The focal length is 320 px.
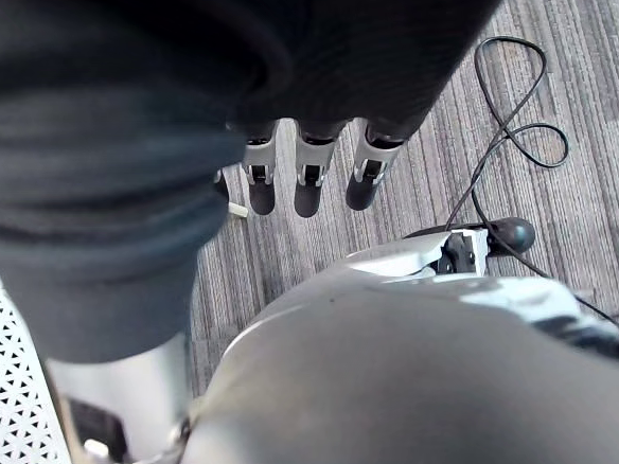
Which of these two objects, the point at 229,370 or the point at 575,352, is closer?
the point at 575,352

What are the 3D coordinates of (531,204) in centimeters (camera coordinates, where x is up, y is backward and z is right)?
(4.4, -53.4, 36.5)

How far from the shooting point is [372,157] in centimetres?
14.0

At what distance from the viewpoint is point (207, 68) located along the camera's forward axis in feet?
0.154

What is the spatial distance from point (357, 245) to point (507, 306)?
525mm

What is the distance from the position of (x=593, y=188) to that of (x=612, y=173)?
0.114 ft

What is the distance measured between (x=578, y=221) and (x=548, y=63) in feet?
0.881

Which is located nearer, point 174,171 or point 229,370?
point 174,171

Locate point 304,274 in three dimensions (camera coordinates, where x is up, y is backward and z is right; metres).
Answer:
(-0.086, -0.630, -0.009)

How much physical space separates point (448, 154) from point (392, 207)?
0.132m

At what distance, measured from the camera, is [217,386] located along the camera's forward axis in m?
0.089

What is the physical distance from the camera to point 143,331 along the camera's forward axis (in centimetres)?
5.7

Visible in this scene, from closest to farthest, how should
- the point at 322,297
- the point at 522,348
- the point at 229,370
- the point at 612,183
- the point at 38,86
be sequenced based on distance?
the point at 38,86
the point at 522,348
the point at 229,370
the point at 322,297
the point at 612,183

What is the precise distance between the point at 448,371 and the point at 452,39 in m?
0.062

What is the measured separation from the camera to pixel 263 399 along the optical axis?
0.082 meters

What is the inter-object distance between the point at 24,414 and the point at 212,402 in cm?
31.2

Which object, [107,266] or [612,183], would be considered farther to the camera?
[612,183]

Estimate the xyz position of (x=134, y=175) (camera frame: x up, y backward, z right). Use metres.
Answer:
(0.008, -0.045, -0.025)

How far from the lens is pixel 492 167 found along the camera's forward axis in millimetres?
554

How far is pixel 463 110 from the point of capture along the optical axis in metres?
0.576

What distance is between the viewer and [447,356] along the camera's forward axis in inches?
2.57

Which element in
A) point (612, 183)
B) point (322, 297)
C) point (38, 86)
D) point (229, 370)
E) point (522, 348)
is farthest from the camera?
point (612, 183)

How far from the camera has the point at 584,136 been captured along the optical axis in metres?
0.522
